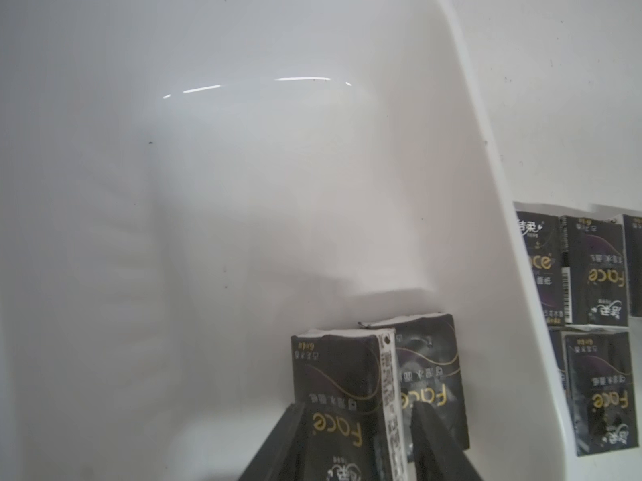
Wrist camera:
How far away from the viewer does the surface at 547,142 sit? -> 7.4 in
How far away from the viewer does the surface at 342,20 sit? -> 5.1 in
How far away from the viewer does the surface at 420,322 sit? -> 5.0 in
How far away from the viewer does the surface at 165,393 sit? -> 5.1 in
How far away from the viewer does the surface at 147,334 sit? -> 5.2 in
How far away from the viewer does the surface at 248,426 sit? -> 5.2 in
